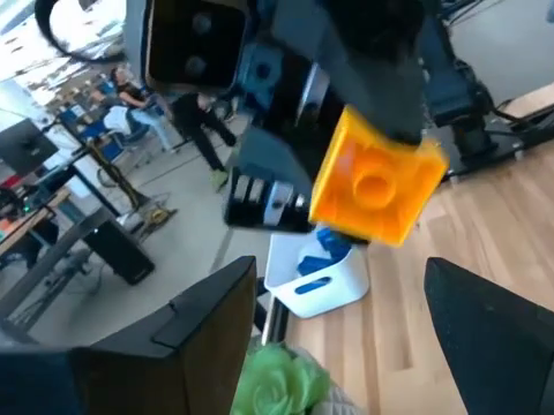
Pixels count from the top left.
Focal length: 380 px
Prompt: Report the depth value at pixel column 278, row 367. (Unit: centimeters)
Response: 30.7 centimeters

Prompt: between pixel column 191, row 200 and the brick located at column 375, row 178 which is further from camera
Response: Pixel column 191, row 200

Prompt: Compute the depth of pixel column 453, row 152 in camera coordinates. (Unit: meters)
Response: 0.636 meters

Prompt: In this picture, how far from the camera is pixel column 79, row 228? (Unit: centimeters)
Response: 353.6 centimeters

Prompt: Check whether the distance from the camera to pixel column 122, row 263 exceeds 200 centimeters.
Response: Yes

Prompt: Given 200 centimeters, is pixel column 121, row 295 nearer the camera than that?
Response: No

